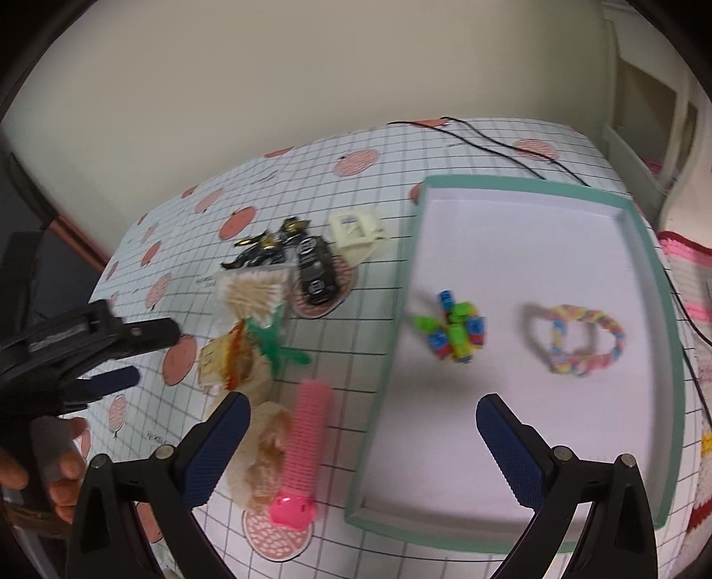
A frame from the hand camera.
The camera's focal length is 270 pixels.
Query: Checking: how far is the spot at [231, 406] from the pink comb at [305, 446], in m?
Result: approximately 0.087 m
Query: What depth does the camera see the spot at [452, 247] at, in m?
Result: approximately 0.222 m
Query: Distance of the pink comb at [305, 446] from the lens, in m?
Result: approximately 0.157 m
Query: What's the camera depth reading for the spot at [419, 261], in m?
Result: approximately 0.225 m
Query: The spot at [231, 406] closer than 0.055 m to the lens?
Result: no
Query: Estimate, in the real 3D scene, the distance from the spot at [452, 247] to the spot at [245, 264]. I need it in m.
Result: approximately 0.207 m
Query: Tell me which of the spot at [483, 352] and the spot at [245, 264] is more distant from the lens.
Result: the spot at [245, 264]
